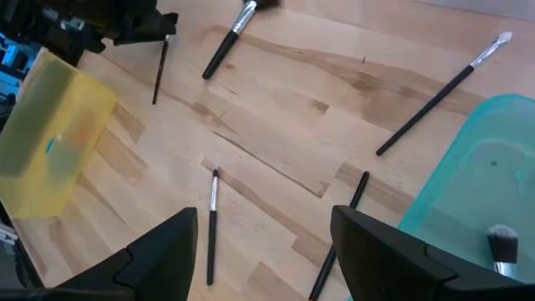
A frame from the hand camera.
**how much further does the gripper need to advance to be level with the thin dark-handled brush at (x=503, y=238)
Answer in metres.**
0.098

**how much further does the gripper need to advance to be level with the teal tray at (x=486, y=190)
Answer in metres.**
0.127

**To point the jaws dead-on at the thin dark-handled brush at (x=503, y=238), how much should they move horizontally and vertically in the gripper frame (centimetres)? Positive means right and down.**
(18.0, 6.9)

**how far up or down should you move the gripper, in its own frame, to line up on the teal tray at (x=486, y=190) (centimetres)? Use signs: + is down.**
4.5

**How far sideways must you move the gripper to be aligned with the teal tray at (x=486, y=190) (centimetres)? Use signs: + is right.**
18.1

